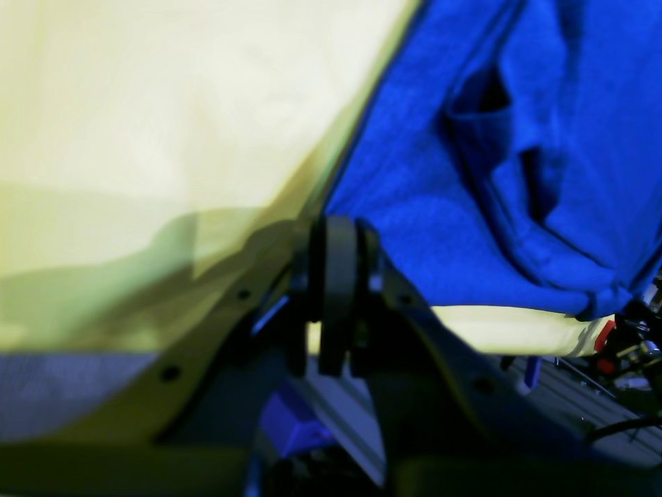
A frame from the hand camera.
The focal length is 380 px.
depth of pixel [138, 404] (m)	0.056
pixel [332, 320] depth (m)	0.096
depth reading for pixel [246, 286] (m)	0.089
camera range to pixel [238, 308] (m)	0.082
